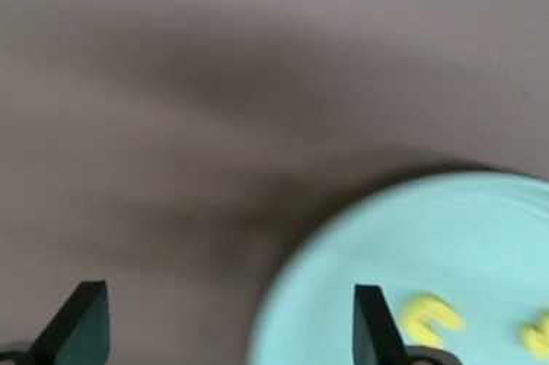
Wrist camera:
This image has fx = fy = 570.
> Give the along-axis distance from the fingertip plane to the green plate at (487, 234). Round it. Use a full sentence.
Measured along the approach axis, the fingertips are short of the green plate at (487, 234) by 0.10 m.
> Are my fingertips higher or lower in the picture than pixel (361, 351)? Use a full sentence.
The fingertips are higher in the picture.
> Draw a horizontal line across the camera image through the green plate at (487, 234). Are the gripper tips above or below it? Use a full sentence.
In the camera image, the gripper tips are below the green plate at (487, 234).
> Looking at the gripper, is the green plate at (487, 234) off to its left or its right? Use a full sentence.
For alignment with the green plate at (487, 234), the direction of travel is right.
